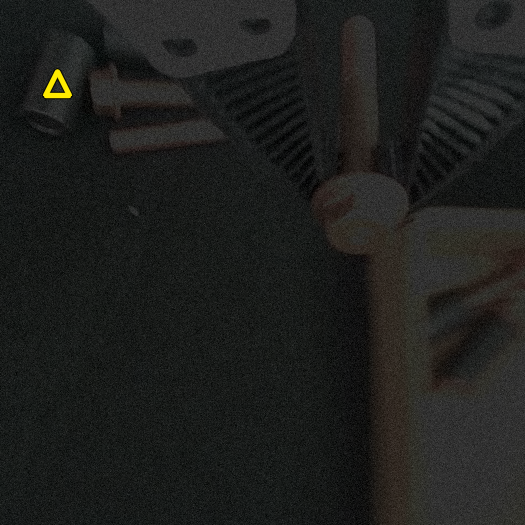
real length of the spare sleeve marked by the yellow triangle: 0.04 metres
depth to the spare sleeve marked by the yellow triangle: 0.19 metres
